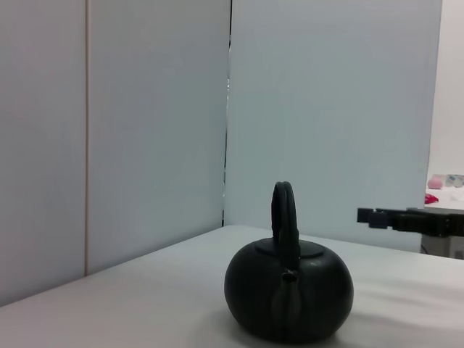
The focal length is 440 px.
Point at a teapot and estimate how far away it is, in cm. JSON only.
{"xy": [288, 286], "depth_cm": 40.3}
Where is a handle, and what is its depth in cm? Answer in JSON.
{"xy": [286, 235], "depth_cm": 41.1}
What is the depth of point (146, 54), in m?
0.703
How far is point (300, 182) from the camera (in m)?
0.913
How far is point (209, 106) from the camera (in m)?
0.893
